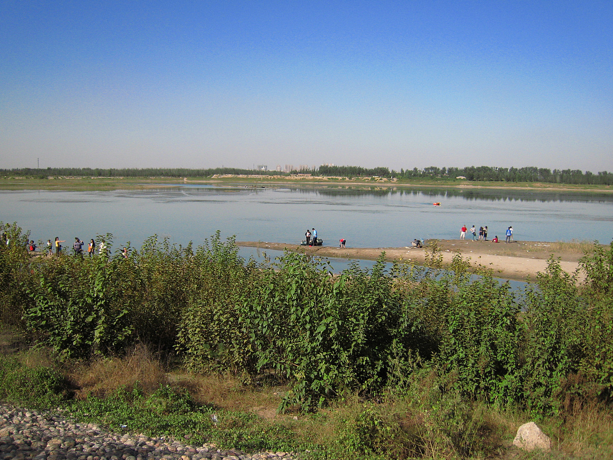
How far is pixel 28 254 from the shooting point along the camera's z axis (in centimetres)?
1605

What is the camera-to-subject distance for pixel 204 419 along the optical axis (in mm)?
8691

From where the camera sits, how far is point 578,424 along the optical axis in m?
8.42

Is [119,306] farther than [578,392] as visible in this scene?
Yes

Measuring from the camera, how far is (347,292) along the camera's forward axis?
973 centimetres

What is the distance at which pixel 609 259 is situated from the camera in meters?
10.2

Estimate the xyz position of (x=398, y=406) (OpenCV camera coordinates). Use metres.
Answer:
(1.66, 3.20, 8.24)

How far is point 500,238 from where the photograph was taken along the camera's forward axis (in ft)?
162

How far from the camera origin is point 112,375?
33.3ft

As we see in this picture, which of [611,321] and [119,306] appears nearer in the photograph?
[611,321]

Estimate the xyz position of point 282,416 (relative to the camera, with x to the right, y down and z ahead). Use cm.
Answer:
(-50, 383, 932)

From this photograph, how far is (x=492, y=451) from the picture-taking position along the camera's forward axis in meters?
7.81

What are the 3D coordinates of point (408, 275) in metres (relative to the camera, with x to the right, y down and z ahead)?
(2.83, 1.26, 12.68)

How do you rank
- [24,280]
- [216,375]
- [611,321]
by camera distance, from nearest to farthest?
[611,321]
[216,375]
[24,280]

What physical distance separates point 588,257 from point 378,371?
617 centimetres

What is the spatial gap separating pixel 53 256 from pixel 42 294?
4.07 m

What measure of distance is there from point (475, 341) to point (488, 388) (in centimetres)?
103

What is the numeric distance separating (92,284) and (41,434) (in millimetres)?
4576

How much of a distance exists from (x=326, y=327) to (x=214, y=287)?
12.8 feet

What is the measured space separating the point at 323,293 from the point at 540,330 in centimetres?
437

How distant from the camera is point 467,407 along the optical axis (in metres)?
8.04

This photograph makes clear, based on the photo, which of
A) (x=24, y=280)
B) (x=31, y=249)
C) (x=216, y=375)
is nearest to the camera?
(x=216, y=375)
